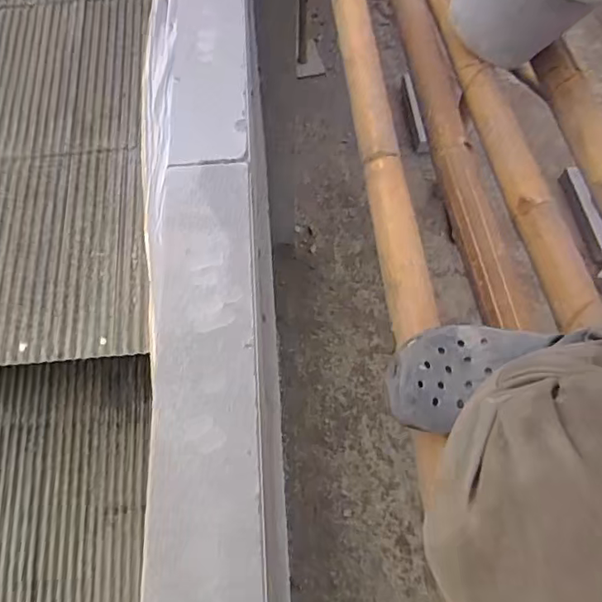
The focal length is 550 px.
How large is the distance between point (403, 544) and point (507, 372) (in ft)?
8.698

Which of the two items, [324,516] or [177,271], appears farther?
[324,516]

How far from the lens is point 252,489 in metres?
0.484

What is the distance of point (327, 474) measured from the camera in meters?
2.768

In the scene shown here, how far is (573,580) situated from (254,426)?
1.171 feet

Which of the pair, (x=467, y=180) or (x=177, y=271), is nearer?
(x=177, y=271)

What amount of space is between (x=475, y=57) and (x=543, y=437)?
81.7cm

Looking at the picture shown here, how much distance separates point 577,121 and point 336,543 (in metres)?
2.314

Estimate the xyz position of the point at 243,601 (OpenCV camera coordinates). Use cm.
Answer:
(-4.7, 24.1, 44.9)

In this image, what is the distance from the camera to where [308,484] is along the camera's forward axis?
8.989ft

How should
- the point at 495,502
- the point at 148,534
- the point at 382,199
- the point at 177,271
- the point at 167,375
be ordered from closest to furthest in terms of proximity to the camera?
the point at 495,502
the point at 148,534
the point at 167,375
the point at 177,271
the point at 382,199

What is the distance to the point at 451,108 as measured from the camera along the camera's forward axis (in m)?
0.820

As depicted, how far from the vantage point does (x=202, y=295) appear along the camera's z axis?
1.870 ft

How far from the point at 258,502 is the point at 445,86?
673 millimetres

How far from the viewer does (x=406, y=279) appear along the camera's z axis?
2.132 ft

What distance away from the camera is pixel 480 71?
0.868 meters

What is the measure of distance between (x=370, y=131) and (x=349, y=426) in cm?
231.9

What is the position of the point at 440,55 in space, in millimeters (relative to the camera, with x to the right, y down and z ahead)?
(227, -402, 891)

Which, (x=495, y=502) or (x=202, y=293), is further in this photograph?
(x=202, y=293)

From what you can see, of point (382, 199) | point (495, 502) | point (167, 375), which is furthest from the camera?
point (382, 199)

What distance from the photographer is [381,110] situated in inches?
30.50

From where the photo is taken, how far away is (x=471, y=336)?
22.51 inches

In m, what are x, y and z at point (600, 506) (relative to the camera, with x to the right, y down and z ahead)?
(0.098, 0.067, 0.186)
